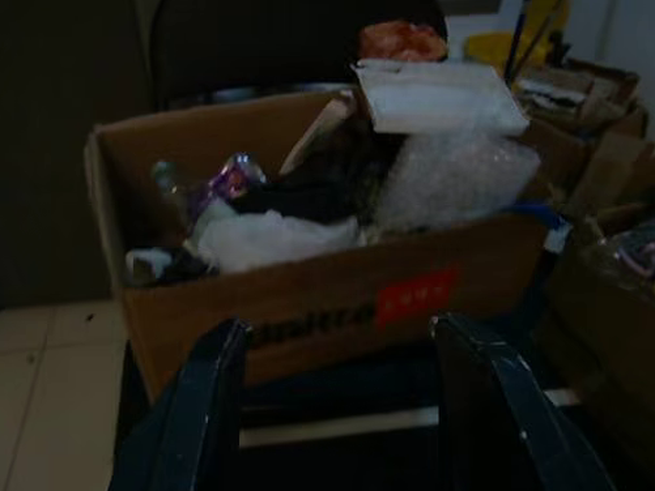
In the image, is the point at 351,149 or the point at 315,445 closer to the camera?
the point at 351,149

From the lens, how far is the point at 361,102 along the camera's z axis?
639 mm

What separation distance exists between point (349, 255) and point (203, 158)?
11.68 inches

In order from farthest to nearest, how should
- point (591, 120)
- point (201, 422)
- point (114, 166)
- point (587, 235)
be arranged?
point (591, 120) > point (587, 235) > point (114, 166) > point (201, 422)

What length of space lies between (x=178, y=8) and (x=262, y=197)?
1.078 feet

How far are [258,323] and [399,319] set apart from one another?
159mm

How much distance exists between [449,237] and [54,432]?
32.88 inches

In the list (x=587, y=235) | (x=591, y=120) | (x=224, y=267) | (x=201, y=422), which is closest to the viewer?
(x=201, y=422)

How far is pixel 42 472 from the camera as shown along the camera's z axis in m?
0.89

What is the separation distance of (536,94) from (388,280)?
0.96m

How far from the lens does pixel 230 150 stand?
26.84 inches

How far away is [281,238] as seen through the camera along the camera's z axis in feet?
1.54

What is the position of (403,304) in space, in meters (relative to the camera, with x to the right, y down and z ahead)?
(0.076, 0.060, 0.543)

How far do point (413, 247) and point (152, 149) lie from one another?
0.35m

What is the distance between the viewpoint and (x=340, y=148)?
2.135 feet

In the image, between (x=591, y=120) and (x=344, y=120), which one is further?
(x=591, y=120)

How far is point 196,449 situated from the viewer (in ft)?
0.23

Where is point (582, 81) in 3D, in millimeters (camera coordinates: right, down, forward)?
(565, -364, 1226)

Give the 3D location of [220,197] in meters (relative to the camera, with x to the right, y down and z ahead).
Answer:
(-0.121, -0.054, 0.606)

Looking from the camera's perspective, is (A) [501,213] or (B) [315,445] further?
(B) [315,445]

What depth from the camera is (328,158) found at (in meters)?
0.65

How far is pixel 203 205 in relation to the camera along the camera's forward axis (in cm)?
58.7

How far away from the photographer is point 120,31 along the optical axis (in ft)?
2.83
